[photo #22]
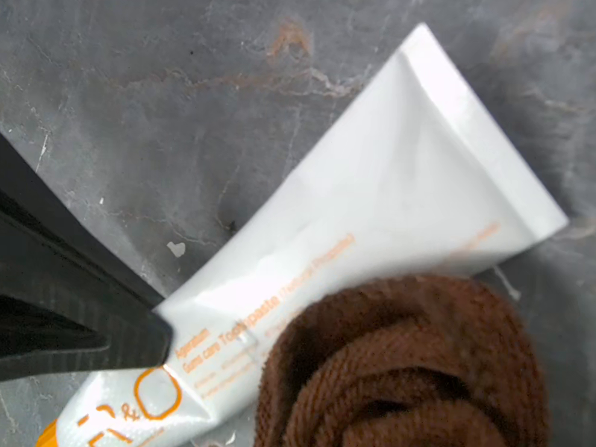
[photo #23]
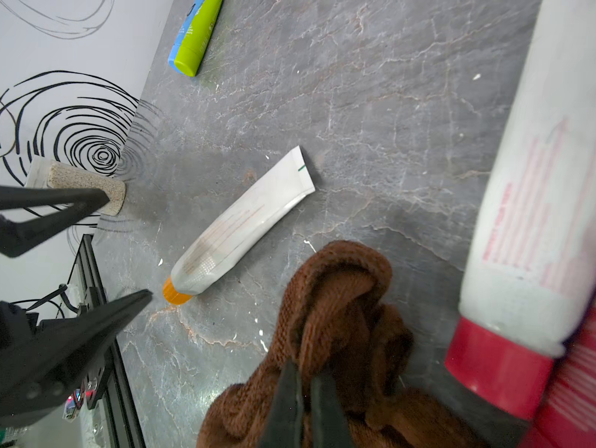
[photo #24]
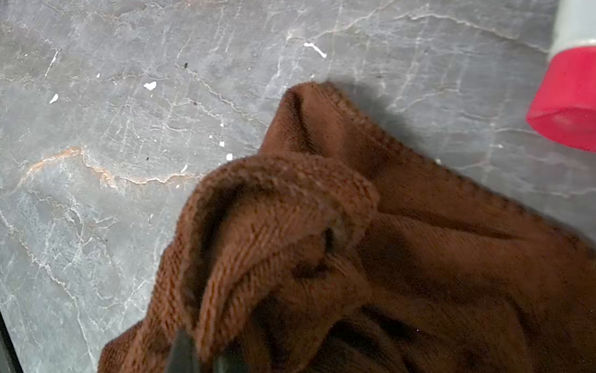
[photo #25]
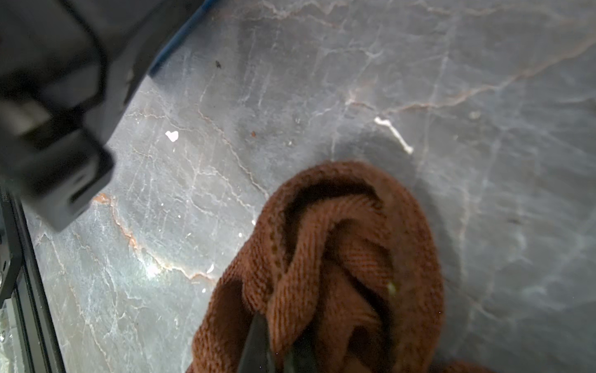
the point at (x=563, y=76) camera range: 7 centimeters.
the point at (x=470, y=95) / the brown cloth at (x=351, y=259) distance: 5 centimeters.
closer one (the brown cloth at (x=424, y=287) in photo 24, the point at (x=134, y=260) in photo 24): The brown cloth at (x=424, y=287) in photo 24.
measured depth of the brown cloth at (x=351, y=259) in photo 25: 8 centimeters.
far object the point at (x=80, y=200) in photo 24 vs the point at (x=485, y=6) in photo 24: The point at (x=80, y=200) in photo 24.
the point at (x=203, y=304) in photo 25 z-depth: 13 centimeters.
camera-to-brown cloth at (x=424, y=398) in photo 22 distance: 8 centimeters.
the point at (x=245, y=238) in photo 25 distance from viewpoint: 12 centimeters.
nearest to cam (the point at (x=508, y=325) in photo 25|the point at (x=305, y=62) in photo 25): The point at (x=508, y=325) in photo 25.
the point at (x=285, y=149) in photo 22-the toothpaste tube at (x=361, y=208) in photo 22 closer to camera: The toothpaste tube at (x=361, y=208) in photo 22.
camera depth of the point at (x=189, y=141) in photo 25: 14 centimeters.
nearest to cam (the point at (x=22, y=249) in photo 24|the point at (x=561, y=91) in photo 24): The point at (x=561, y=91) in photo 24.
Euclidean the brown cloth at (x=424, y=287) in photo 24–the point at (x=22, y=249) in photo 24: 26 centimeters.
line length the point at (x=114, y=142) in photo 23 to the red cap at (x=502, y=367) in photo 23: 76 centimeters.
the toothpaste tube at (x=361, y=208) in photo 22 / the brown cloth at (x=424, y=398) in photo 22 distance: 4 centimeters.
